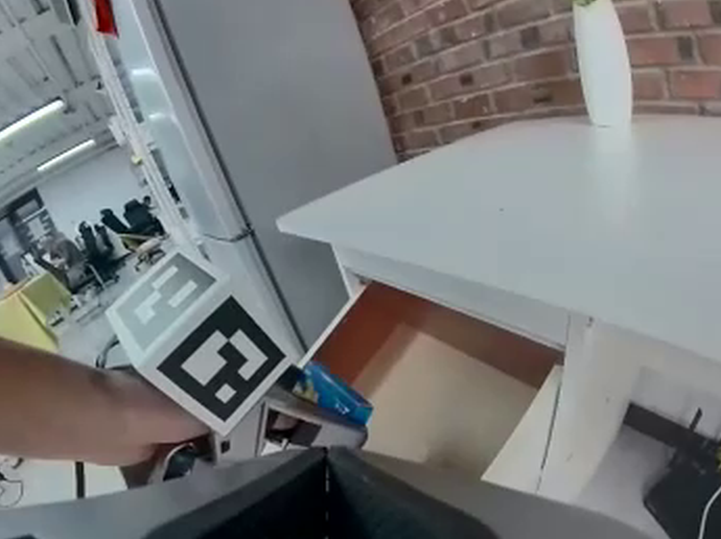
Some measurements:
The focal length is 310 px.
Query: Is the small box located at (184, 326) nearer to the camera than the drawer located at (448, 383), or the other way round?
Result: small box
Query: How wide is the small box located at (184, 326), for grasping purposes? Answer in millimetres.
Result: 65
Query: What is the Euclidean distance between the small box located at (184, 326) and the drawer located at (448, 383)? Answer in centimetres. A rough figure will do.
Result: 34
